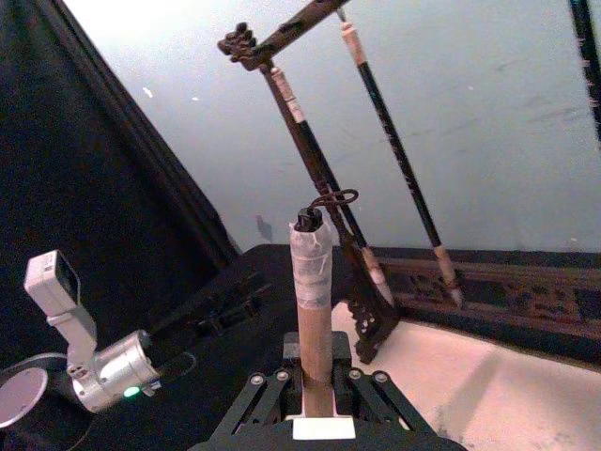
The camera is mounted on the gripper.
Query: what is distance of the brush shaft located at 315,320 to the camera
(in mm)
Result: 128 mm.
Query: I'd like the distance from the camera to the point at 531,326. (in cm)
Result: 30 cm.
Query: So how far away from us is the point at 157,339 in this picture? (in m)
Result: 0.40 m.
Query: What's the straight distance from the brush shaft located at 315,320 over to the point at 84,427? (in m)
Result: 0.39 m.
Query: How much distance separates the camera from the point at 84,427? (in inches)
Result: 15 in.
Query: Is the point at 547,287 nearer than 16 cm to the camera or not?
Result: Nope.
